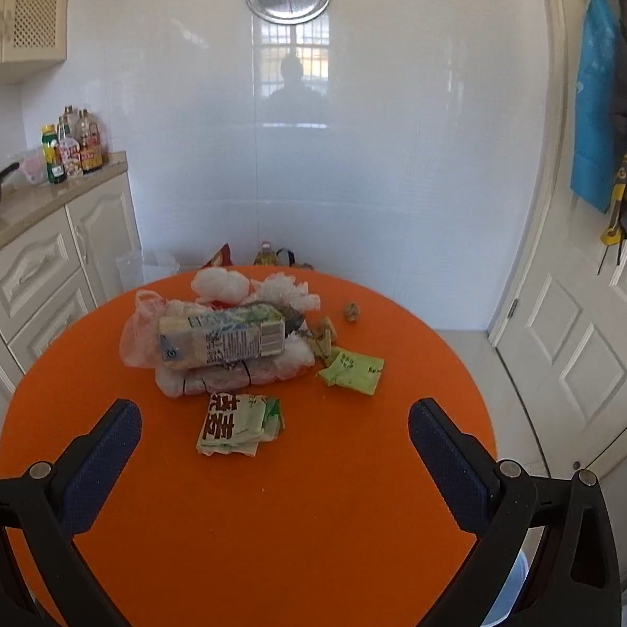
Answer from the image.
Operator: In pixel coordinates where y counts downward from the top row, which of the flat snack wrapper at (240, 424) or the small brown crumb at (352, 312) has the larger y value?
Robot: the flat snack wrapper
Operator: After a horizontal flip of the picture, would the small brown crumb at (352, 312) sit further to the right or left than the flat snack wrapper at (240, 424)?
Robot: left
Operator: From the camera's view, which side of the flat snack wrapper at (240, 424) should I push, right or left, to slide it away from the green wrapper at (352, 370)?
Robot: right
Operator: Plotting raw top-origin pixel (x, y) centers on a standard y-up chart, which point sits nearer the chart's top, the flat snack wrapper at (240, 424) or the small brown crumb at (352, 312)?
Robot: the flat snack wrapper
